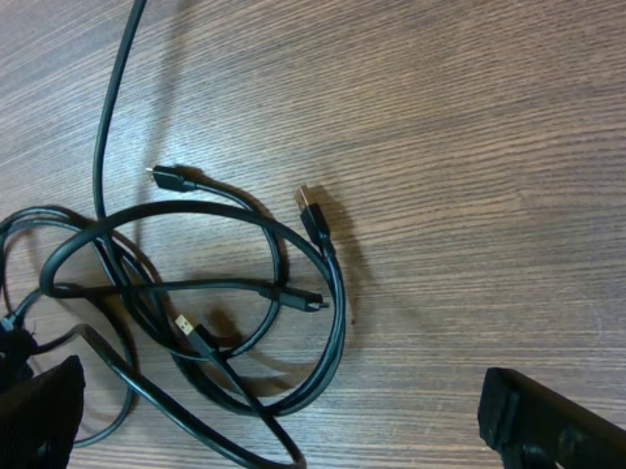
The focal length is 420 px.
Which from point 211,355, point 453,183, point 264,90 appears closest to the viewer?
point 453,183

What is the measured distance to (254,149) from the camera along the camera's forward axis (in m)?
0.239

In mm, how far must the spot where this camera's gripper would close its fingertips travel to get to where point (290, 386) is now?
174

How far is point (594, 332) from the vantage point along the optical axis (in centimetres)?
20.3

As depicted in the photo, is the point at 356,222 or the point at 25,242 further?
the point at 25,242

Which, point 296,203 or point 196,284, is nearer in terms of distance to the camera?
point 296,203

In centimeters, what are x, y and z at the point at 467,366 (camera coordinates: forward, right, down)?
(22.3, 8.0, 6.9)

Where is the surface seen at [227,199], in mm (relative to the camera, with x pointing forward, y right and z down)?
(250, -51, -21)

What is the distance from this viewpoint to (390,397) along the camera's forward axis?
9.43 inches

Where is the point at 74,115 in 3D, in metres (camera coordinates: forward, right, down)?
(0.275, -0.161, -0.081)

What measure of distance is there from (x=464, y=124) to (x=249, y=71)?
0.117 meters

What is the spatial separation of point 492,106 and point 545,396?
154mm

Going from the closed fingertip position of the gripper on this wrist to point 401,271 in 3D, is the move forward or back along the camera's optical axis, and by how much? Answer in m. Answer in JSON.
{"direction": "forward", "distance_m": 0.131}

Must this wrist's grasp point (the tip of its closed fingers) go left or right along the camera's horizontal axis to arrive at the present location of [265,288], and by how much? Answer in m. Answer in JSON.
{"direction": "left", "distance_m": 0.022}

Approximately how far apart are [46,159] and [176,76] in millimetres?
125

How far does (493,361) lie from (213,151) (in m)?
0.191

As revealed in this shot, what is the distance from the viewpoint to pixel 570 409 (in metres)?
0.075

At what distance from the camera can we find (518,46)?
0.192m

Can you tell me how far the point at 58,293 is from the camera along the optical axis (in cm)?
30.3

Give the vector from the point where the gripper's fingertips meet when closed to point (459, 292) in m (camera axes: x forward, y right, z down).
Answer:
(0.124, 0.080, -0.005)

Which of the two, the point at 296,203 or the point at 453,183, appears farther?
the point at 296,203

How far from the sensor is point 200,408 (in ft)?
0.932

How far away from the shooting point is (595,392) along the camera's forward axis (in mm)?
207

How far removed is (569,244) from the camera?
0.200 m

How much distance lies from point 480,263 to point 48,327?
0.314 metres

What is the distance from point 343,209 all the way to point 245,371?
123 millimetres

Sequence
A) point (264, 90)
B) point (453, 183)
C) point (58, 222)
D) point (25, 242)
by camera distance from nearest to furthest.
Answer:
point (453, 183) < point (264, 90) < point (58, 222) < point (25, 242)
